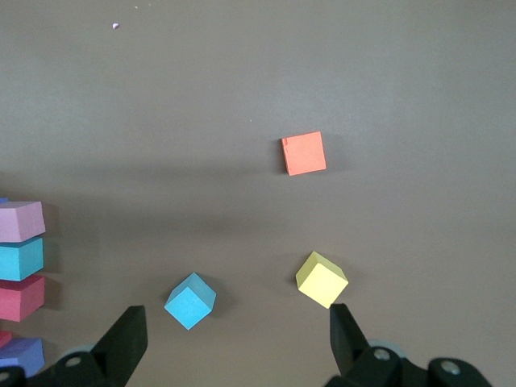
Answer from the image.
hand lateral shift for the yellow block at [321, 280] ... 4.6 inches to the right
sideways move to the small matte light-blue cube at [190, 301] ... 4.1 inches to the left
